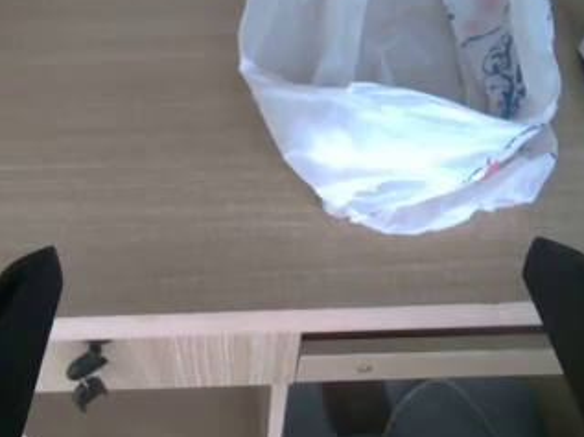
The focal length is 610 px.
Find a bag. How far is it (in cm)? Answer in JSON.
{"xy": [400, 65], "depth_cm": 50.5}
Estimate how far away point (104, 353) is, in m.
0.441
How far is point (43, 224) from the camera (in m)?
0.420
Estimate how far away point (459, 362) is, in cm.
49.9
